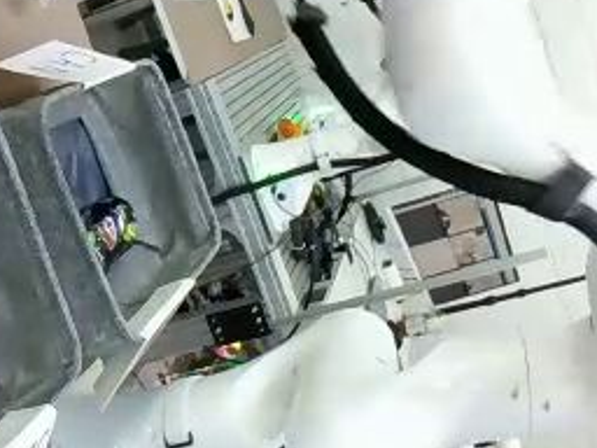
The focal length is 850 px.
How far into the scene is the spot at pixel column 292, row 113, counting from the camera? Around 2579 millimeters.
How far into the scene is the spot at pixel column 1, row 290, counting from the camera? Around 612 millimeters.
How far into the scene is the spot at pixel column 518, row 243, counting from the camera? Around 3384 millimeters.
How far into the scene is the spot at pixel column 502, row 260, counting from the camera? Around 2840 millimeters.
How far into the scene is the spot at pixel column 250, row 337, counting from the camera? Around 2161 millimeters.
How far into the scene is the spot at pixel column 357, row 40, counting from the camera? Around 3327 millimeters.
